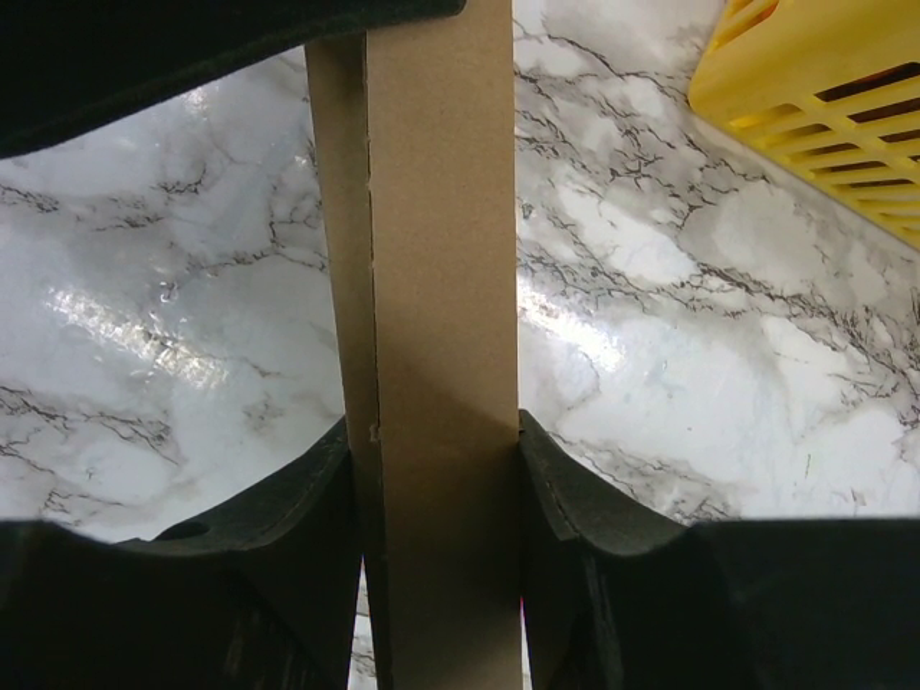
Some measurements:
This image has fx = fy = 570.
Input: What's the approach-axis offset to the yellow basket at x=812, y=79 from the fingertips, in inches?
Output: Still 3.7 inches.
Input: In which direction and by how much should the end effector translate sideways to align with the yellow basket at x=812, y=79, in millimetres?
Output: 116 millimetres right or so.
